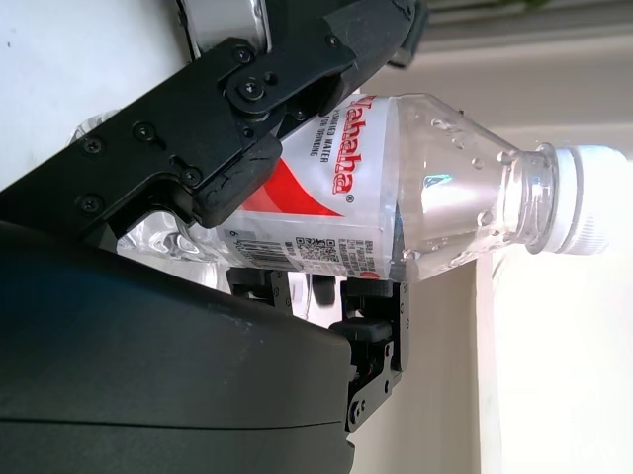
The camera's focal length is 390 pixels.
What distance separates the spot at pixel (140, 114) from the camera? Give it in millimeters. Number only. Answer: 72
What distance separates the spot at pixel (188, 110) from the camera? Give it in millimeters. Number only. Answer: 76
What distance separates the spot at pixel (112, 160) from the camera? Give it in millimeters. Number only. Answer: 69
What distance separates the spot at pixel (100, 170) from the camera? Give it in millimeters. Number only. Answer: 68
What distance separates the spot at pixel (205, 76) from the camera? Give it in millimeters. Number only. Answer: 78
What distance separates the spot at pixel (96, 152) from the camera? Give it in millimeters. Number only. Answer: 68
